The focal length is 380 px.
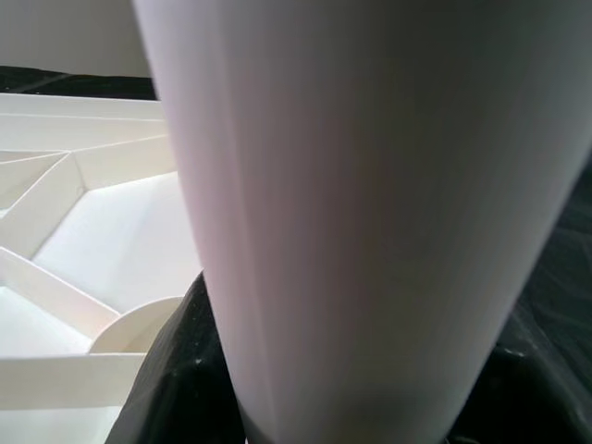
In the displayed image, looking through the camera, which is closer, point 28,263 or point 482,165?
point 482,165

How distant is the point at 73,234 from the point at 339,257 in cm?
25.6

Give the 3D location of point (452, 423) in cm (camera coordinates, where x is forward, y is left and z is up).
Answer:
(6.3, -2.7, -3.5)

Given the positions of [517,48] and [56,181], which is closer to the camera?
[517,48]

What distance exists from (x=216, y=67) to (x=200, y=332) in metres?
0.041

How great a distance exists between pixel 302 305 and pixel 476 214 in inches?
1.03

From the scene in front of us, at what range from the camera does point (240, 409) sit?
0.063m

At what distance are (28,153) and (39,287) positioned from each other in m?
0.146

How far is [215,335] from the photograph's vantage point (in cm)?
6.2

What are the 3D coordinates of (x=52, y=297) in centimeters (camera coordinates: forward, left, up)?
(20.5, 13.6, -4.4)

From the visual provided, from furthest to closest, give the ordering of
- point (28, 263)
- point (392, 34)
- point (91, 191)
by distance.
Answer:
point (91, 191), point (28, 263), point (392, 34)

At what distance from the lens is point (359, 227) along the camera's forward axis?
0.046 metres

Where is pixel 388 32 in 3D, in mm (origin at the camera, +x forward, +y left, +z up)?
(37, -9, 18)

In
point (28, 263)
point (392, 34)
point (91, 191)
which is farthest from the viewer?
point (91, 191)

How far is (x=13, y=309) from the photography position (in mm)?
216

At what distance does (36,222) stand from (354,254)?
0.268 metres

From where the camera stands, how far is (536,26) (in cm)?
3.7

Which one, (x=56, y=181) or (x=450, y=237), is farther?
(x=56, y=181)

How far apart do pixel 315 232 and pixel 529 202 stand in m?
0.029

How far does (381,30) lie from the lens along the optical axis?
0.037 m

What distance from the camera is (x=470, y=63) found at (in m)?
0.038

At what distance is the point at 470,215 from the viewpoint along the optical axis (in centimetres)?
4.7

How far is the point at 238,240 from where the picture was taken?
52 mm
